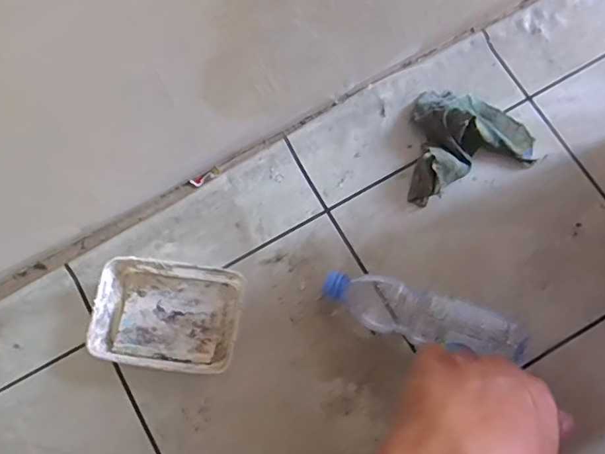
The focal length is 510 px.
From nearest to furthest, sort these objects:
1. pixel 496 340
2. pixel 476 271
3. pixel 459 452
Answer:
pixel 459 452
pixel 496 340
pixel 476 271

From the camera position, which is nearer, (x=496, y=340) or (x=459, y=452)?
(x=459, y=452)

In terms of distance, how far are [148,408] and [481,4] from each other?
2.219 feet

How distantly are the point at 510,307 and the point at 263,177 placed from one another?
355 millimetres

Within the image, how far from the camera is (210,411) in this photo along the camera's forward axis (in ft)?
2.026

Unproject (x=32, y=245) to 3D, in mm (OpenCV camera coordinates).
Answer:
(-335, 23, 653)

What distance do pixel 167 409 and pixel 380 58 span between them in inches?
20.16

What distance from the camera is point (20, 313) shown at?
0.658 metres

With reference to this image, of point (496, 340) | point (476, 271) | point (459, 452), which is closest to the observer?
point (459, 452)

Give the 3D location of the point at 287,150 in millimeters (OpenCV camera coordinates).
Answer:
(-20, -102, 682)

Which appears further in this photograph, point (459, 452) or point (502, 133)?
point (502, 133)

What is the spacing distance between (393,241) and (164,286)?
0.970 feet

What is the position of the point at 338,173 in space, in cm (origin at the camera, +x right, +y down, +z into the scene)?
(4.9, -7.1, 67.7)

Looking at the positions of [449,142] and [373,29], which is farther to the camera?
[449,142]

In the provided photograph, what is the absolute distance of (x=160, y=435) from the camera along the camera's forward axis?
2.024ft

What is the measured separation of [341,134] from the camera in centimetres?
68.7

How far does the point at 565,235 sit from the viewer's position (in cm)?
62.7

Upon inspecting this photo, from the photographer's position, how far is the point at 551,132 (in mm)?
667

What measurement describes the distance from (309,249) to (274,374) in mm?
161

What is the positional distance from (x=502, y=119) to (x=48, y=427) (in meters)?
0.692

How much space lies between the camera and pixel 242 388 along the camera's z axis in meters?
0.620

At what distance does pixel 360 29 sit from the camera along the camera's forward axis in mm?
578

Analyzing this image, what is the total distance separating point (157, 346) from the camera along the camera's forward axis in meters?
0.620
